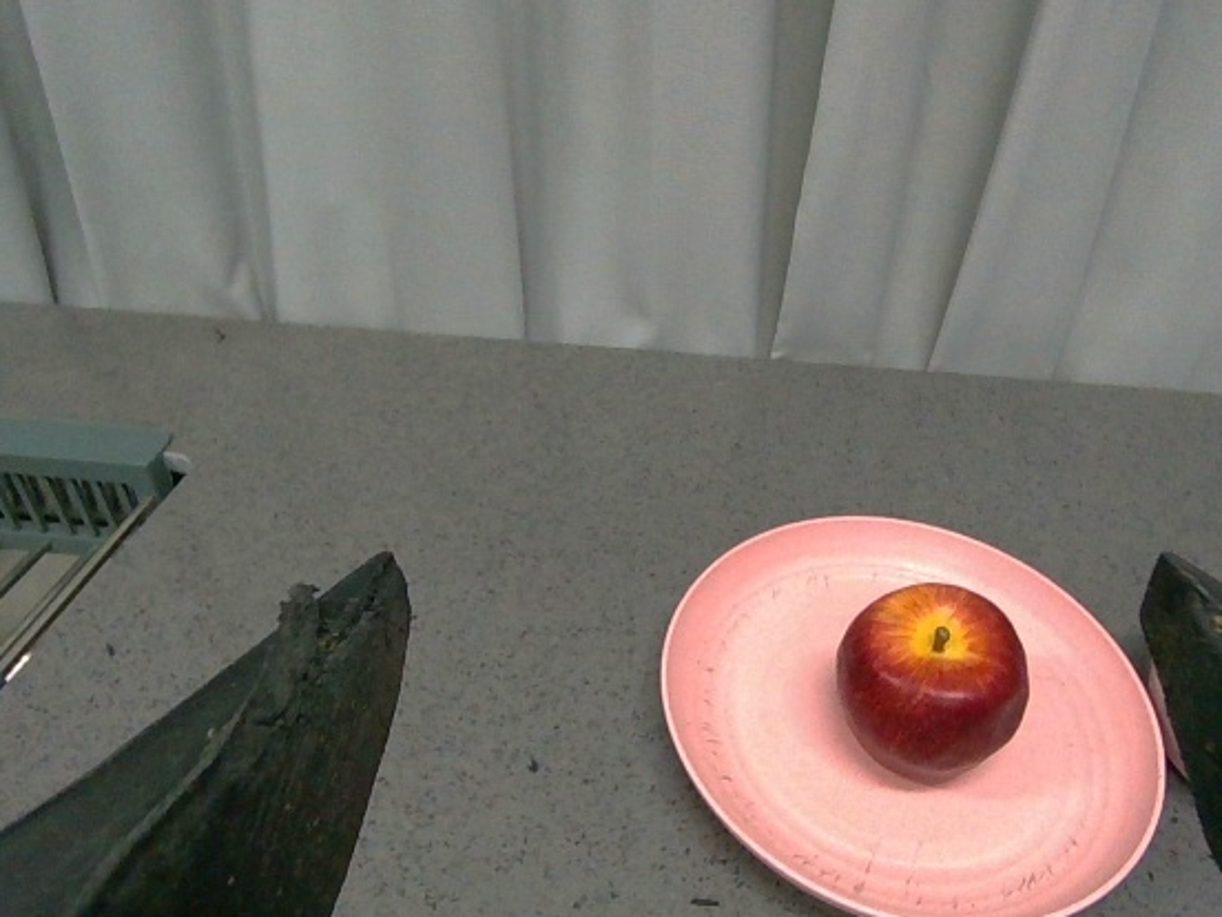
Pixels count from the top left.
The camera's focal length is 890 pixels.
Input: Would the apple be too wide for fingers opened to 7 in?
Output: no
Input: With the apple as the reference, is the grey-green slatted rack @ (56, 508) to its left or right in the image?
Output: left
Input: Depth relative to the camera, the grey-green slatted rack @ (56, 508) vs the apple: closer or farther?
Output: farther
Input: Answer down or up: on screen, which way is the apple from the grey-green slatted rack @ (56, 508)?
Output: down
